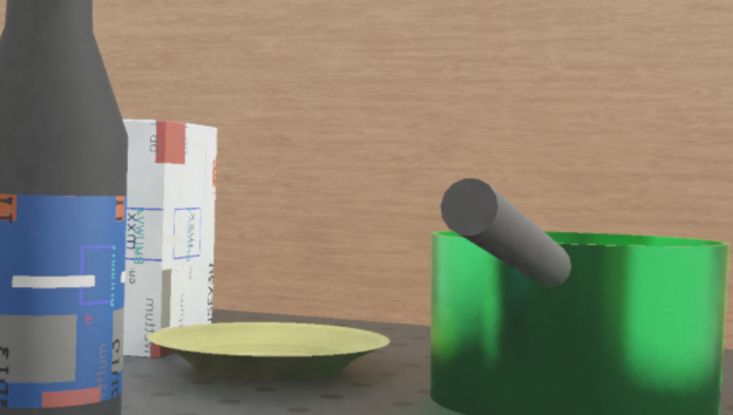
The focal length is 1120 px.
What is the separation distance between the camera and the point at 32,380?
1.299ft

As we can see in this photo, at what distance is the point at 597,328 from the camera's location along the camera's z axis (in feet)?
1.854

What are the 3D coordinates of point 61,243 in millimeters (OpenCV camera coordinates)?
(-108, 13, 398)

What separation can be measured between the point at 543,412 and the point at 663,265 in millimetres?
97

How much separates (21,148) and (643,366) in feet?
1.086

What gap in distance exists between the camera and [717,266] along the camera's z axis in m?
0.594

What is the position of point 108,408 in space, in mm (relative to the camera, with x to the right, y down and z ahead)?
(-95, 74, 415)

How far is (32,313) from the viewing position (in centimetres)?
39.5

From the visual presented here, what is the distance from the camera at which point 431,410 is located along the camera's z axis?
1.998ft

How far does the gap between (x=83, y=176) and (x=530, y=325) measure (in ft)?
0.862

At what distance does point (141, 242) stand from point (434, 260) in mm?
232

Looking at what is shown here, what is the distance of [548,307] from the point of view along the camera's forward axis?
569 mm

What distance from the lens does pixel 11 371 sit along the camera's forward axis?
39.5 cm

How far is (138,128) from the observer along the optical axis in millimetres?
763

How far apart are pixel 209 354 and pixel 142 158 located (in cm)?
16.6

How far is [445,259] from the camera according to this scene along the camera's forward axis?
617 mm

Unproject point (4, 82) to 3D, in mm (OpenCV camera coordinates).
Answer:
(-129, -45, 401)
